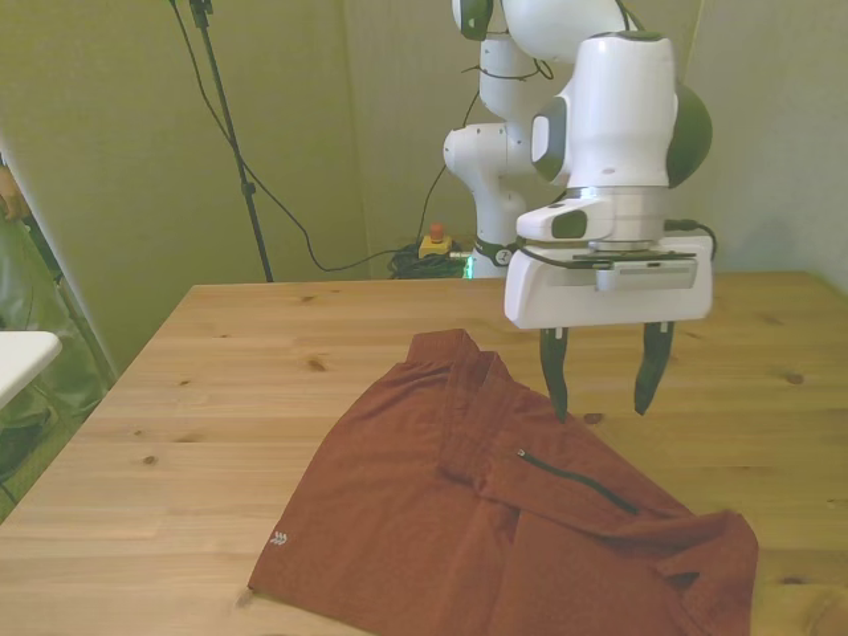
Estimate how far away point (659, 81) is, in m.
0.41
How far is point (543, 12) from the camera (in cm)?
60.3
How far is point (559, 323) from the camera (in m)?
0.48
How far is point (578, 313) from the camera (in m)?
0.47
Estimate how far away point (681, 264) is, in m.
0.48
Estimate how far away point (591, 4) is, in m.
0.59
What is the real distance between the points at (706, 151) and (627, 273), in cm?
16.6
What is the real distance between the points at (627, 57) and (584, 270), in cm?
17.5
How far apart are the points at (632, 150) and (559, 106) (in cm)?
9.5
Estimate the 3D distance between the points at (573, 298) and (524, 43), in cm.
37.4
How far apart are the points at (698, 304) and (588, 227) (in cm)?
14.3
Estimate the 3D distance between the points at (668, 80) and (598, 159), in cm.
7.8
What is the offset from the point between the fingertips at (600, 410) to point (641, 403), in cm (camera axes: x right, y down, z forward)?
4.0, -0.7, -0.3
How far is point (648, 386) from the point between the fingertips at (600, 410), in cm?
5.1
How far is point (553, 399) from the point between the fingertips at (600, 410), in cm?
5.1
